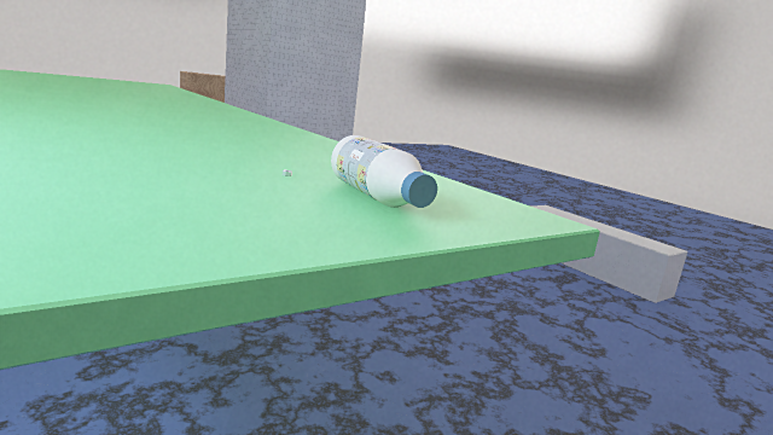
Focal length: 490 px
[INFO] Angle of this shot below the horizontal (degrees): 15°
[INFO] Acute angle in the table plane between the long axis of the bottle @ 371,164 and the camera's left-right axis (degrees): 61°
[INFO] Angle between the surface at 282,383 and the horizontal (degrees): 0°
